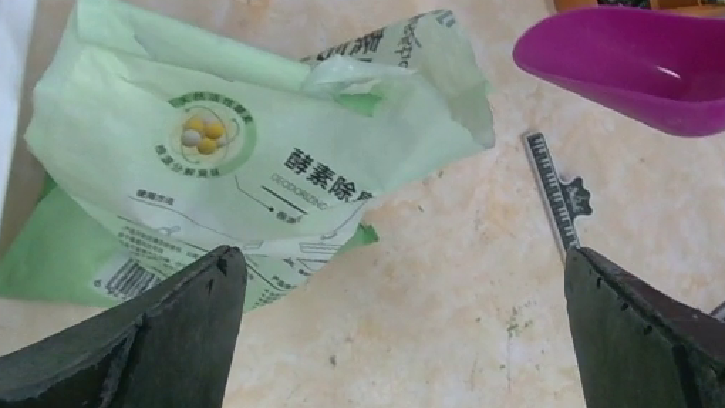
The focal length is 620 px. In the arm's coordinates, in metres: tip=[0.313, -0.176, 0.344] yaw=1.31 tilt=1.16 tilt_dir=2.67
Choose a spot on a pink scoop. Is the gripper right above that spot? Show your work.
Pink scoop: pixel (684, 73)
Where the gripper would land: (203, 310)
Gap right in the image ≈ 0.171 m
Gap up in the image ≈ 0.104 m
Image right, in the arm's axes = (cos(yaw), sin(yaw)) = (cos(1.31), sin(1.31)) = (0.258, 0.966)
Image up, in the arm's axes = (-sin(yaw), cos(yaw)) = (-0.966, 0.258)
Move = gap right * image right + gap up * image up = 0.171 * (0.258, 0.966) + 0.104 * (-0.966, 0.258) = (-0.056, 0.192) m
Target = tip + move = (0.313, -0.176) + (-0.056, 0.192) = (0.257, 0.016) m
Length of the move = sqrt((-0.056)^2 + 0.192^2) = 0.200 m
Lined up (within 0.02 m)? 0.200 >= 0.02, so no
